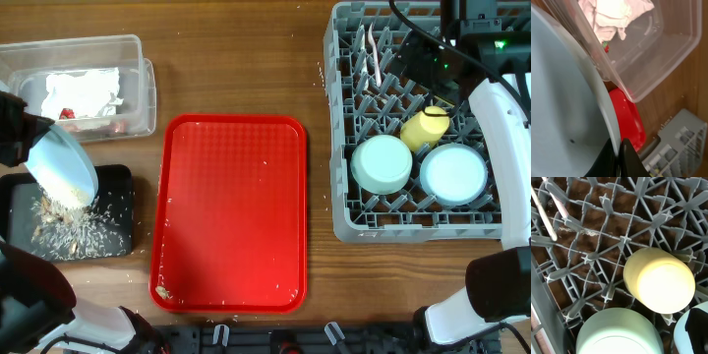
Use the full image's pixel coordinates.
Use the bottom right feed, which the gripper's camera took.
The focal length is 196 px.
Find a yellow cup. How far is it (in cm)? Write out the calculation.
Position in the image: (659, 279)
Endpoints: (641, 303), (676, 257)
Size in pixels = sqrt((676 - 641)**2 + (303 - 257)**2) = 58 px
Actual size ~ 5.8 cm
Depth = focal length * actual size / size in pixels = 196 * 5.8 / 58 = 19.6 cm
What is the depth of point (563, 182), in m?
0.326
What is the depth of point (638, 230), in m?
0.307
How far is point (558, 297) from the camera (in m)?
0.330
